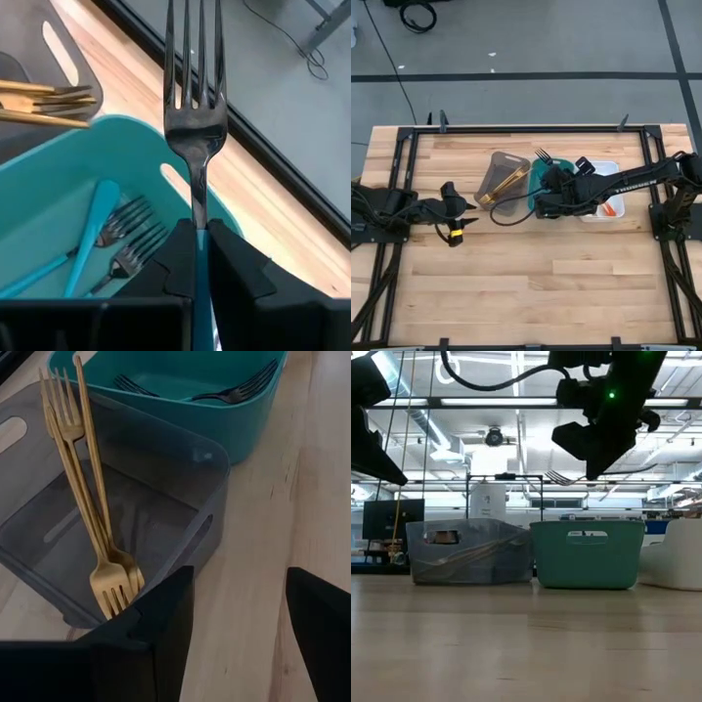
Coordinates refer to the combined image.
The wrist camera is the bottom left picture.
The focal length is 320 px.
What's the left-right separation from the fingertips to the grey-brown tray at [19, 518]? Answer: Left: 18.4 centimetres.
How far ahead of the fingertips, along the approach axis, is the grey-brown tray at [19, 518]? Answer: 16.5 centimetres.
